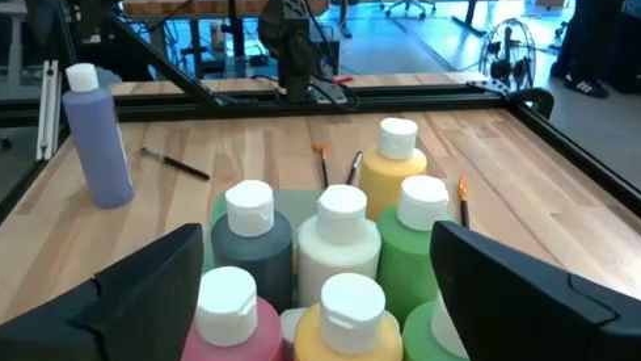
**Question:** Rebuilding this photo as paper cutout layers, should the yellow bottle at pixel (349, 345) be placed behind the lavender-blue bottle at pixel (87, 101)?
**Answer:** no

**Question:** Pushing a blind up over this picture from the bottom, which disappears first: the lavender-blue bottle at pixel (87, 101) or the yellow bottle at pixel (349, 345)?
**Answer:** the yellow bottle

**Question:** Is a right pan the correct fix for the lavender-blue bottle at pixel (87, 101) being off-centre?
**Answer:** no

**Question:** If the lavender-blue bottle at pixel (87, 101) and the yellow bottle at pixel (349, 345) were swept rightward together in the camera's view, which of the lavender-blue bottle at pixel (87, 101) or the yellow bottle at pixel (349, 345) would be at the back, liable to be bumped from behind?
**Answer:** the lavender-blue bottle

